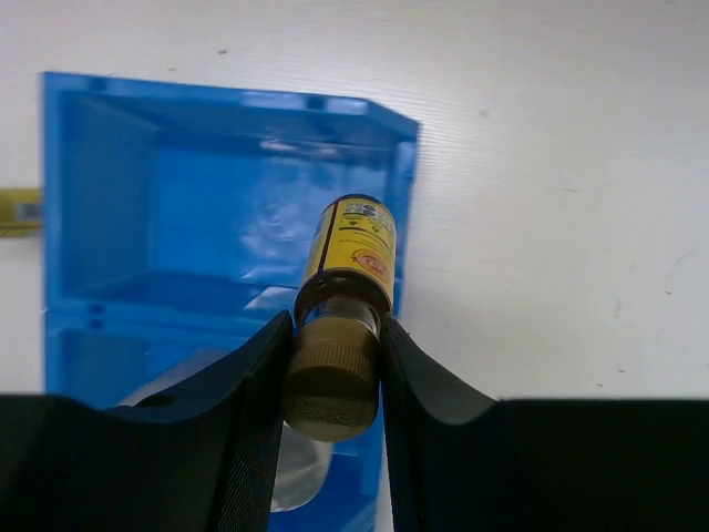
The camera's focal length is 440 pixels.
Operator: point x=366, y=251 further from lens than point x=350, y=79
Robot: no
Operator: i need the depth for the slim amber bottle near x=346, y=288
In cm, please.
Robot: 15.8
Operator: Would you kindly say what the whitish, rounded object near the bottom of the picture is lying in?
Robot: The blue bin.
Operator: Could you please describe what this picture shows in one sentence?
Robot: A black gripper holds a small brown bottle with a yellow label and a gold-coloured cap above a blue divided bin on a pale surface.
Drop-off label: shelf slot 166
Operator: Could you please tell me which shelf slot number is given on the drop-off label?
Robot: The drop-off label gives shelf slot 166.
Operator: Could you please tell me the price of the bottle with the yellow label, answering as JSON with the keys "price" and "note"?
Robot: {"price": null, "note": "I'm sorry, but the price can't be told from this photo."}
